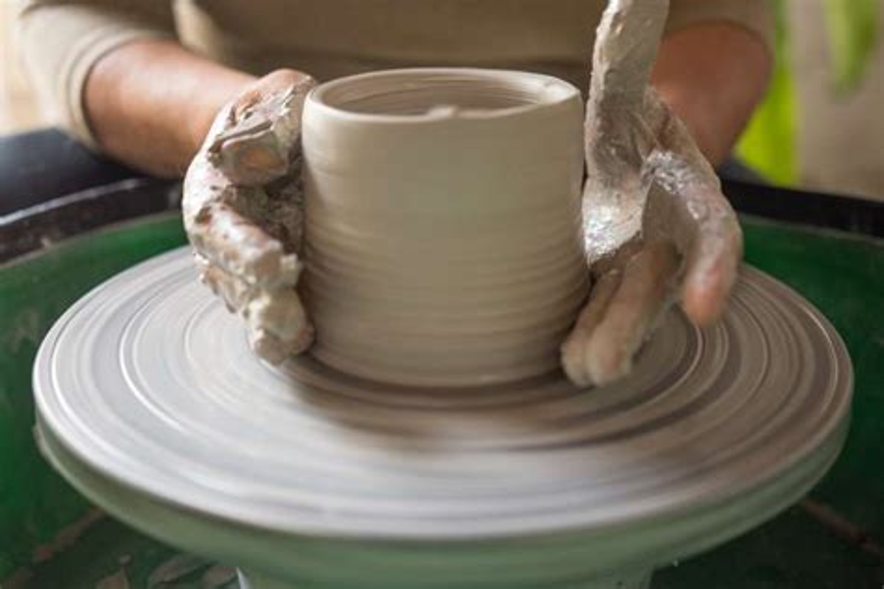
The estimated depth of the clay cylinder from the camera is 67.5 cm.
The distance of the clay cylinder near (444, 222) from the spot at (478, 220) is about 1.4 cm.
The straight-line distance between the spot at (383, 200) and the spot at (627, 304) is 10.8 cm.
The range from the camera to the spot at (478, 220) is 67.6 cm.
Relative to the camera, the spot at (795, 336) sits at a depth of 76.7 cm.
The spot at (627, 304) appears at a camera distance of 67.6 cm.
In this image, the depth of the spot at (383, 200) is roughly 67.7 cm.
